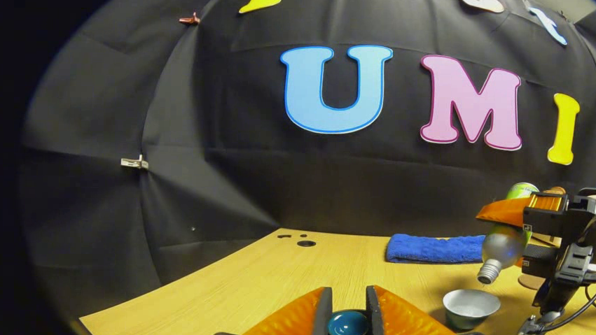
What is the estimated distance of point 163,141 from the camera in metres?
0.593

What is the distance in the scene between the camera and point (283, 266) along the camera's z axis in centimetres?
43.5

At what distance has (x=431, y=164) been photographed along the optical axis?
0.551 metres

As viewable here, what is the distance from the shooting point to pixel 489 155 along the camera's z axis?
0.484 metres

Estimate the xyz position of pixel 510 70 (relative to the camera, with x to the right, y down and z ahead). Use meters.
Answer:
(0.667, -0.407, 0.416)

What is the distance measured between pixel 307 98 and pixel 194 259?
2.156 feet

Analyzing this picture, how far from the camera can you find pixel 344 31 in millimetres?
582

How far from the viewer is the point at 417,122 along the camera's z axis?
552 millimetres

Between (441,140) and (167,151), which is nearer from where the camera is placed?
(441,140)

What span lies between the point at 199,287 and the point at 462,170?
732mm

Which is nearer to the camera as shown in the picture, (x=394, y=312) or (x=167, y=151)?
(x=394, y=312)

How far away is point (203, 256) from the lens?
629mm

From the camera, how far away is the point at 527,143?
0.424m

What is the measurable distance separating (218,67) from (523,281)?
3.566 ft

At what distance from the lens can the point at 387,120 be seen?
576 millimetres

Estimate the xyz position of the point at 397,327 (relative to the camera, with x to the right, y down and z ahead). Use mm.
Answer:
(42, 87, 71)

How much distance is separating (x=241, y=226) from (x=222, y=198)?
0.125 metres

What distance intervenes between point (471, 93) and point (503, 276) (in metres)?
0.584

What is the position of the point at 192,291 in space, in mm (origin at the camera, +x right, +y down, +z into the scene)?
(-193, 224, 288)

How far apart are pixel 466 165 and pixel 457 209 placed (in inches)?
6.32

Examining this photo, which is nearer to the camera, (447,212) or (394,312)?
(394,312)
